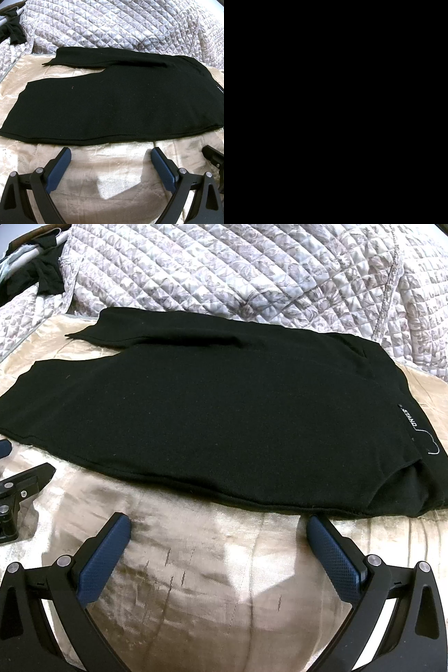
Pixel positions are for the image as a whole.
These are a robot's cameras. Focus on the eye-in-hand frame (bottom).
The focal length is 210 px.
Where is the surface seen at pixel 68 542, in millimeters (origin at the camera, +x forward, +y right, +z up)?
(85, -87, -52)

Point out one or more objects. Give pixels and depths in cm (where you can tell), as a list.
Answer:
- white-lettered label (410, 419)
- quilted grey-and-white floral bedspread (253, 269)
- gold satin sheet (201, 569): 8.5 cm

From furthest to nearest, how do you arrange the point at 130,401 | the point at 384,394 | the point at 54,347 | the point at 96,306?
the point at 96,306 → the point at 54,347 → the point at 384,394 → the point at 130,401

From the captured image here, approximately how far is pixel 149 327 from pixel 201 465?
0.829 feet

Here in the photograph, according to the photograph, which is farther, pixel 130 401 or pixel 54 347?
pixel 54 347

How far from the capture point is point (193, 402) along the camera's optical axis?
0.518 feet

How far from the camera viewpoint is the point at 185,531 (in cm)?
9.7

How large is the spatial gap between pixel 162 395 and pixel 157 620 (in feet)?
0.502

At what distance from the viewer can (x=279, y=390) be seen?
0.565 ft

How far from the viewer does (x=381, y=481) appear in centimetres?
11.0

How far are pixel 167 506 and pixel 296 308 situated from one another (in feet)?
1.362

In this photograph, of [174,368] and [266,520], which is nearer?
[266,520]

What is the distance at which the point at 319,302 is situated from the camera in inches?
12.27

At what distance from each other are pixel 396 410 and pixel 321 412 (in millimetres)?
104

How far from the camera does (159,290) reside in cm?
33.8

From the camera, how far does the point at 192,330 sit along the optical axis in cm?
23.2

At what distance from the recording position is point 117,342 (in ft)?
0.815

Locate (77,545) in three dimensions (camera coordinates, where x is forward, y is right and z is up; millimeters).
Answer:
(85, -79, -52)
